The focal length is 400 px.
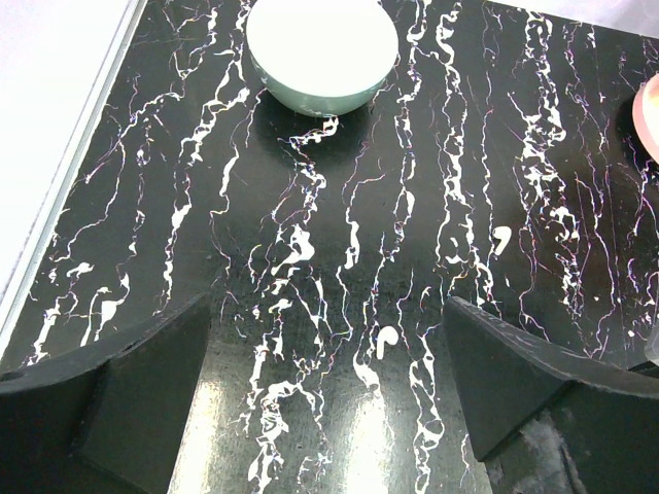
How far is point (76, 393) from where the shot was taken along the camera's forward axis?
70 mm

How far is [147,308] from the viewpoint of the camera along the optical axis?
370mm

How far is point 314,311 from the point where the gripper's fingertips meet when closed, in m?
0.243

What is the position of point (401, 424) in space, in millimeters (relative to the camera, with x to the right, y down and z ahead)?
(64, 159, 365)

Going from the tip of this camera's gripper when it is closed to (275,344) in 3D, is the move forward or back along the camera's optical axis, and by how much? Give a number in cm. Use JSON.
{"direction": "forward", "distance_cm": 22.5}

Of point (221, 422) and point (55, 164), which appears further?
point (55, 164)

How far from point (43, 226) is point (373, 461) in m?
0.378

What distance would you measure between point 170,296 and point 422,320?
0.244m

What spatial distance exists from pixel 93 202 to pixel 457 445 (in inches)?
16.55

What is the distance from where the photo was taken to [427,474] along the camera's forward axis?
13.93 inches

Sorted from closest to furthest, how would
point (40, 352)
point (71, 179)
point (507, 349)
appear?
point (507, 349), point (40, 352), point (71, 179)

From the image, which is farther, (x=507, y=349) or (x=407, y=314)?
(x=407, y=314)

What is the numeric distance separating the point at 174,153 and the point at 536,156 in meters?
0.420

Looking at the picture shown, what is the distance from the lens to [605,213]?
0.468 m

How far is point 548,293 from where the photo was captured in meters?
0.425

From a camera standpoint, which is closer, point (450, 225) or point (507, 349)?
point (507, 349)

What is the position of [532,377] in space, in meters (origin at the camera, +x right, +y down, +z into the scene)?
(0.043, 0.027, 0.084)

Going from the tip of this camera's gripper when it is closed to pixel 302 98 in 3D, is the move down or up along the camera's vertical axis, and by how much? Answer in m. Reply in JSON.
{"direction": "up", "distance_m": 0.169}

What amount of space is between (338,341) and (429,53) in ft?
1.267

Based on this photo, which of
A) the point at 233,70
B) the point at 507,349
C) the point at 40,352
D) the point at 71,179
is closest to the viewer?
the point at 507,349

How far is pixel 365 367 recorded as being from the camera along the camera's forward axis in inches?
14.85

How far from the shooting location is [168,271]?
38.3 cm

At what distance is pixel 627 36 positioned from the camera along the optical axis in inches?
22.55

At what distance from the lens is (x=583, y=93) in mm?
526

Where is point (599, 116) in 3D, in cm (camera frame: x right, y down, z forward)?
(35.0, -17.5, 51.6)

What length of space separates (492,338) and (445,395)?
303 millimetres

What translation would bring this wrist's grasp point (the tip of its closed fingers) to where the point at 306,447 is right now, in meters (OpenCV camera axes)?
(-0.020, 0.153, 0.200)
